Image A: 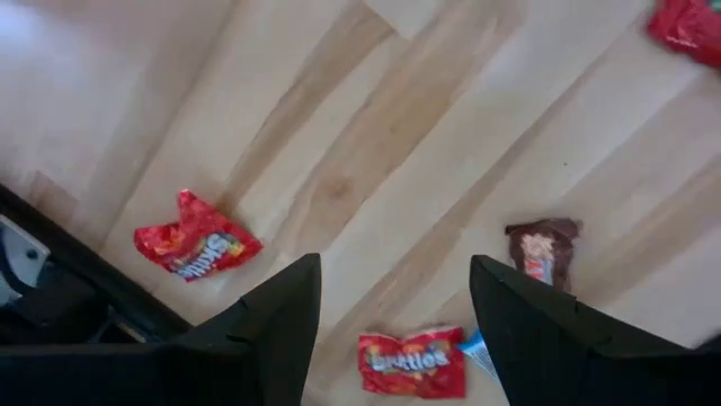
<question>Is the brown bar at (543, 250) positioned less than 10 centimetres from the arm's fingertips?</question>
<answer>No</answer>
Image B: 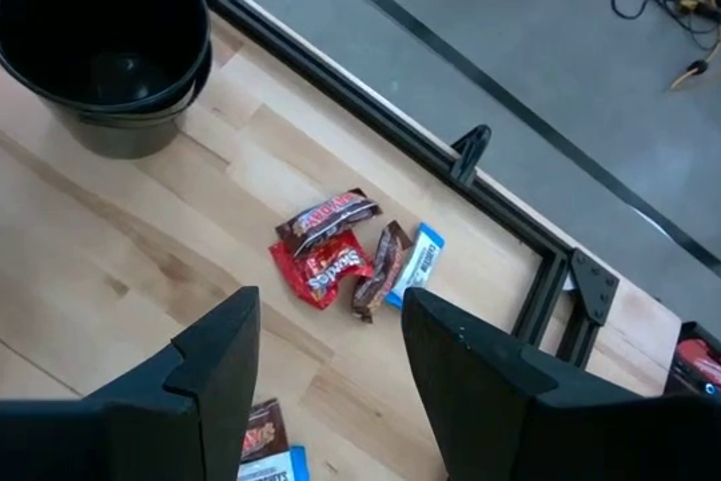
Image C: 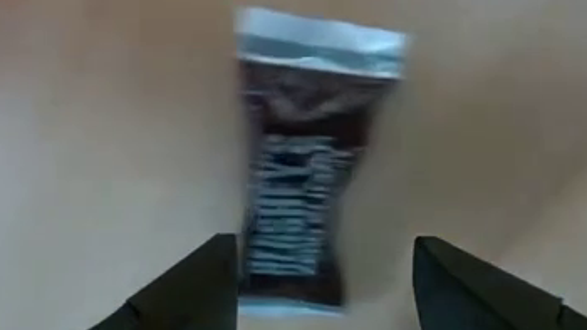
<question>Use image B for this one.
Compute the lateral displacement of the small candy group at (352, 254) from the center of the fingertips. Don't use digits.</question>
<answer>Right: four centimetres</answer>
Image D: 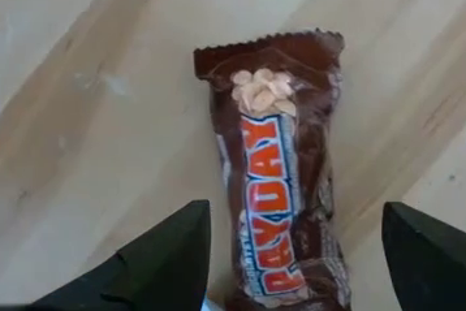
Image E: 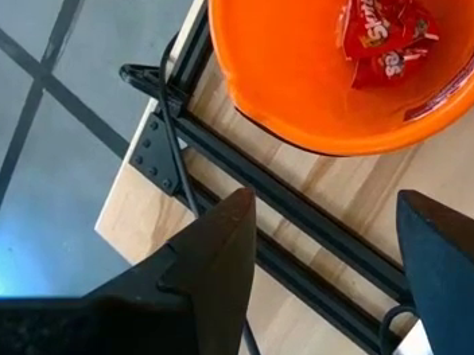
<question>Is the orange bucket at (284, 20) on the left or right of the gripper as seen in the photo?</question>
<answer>Left</answer>
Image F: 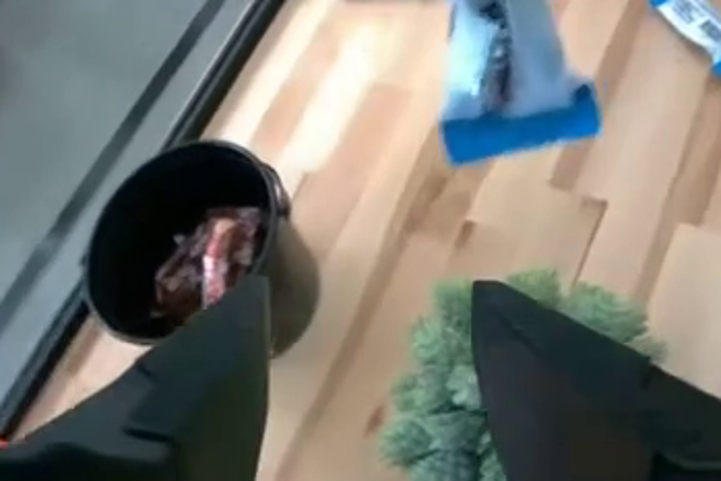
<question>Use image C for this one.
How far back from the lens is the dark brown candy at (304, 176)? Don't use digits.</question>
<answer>Eleven centimetres</answer>
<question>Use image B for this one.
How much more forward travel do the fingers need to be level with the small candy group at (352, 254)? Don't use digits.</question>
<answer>Twenty-seven centimetres</answer>
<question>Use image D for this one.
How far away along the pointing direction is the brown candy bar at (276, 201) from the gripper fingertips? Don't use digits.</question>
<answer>One centimetre</answer>
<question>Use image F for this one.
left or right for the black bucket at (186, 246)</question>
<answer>Left</answer>
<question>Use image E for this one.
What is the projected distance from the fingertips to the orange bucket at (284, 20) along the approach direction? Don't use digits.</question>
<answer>Twenty-one centimetres</answer>
